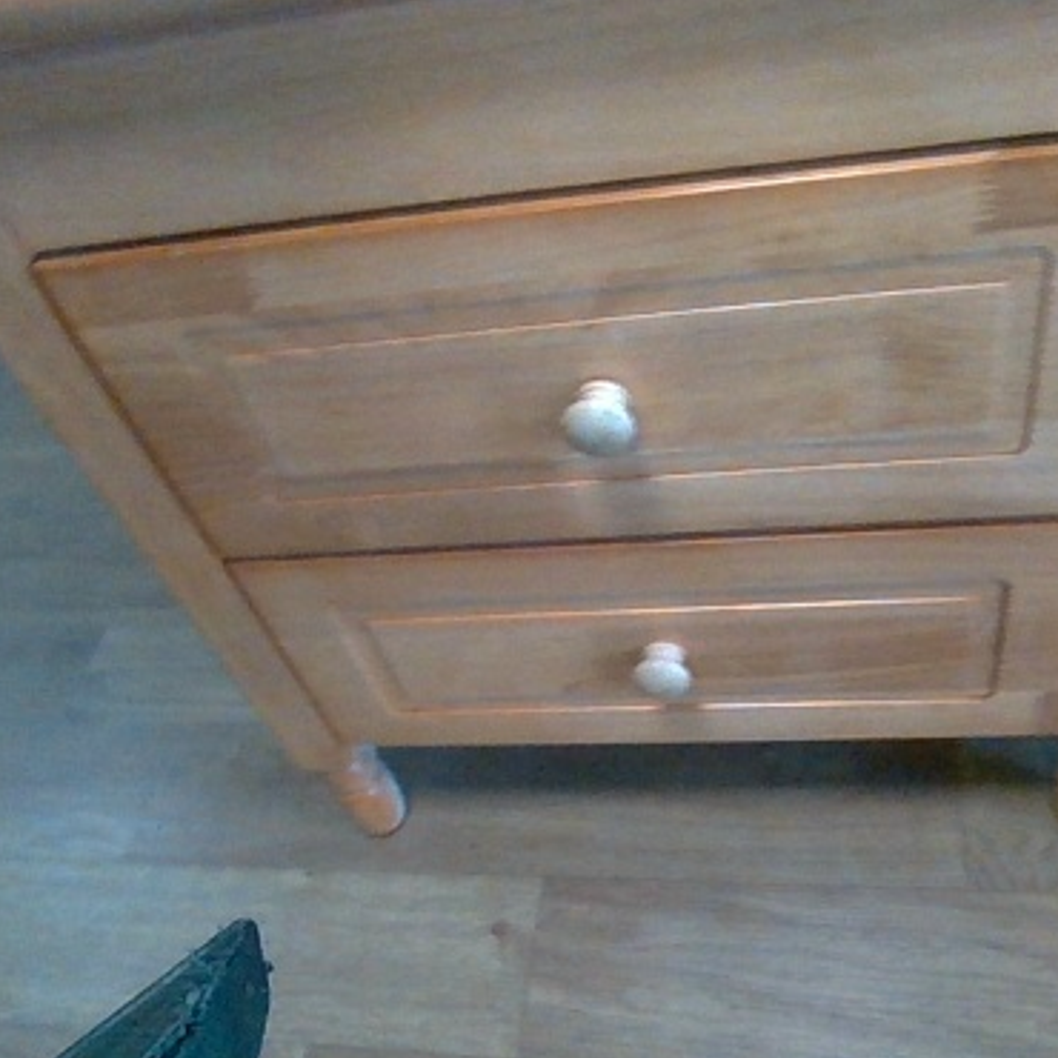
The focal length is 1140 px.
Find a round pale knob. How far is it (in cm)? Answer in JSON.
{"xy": [599, 424], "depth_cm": 39.1}
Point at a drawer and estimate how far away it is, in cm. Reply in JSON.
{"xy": [910, 630], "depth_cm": 48.9}
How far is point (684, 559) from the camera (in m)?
0.466
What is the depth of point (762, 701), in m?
0.546
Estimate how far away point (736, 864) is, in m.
0.658
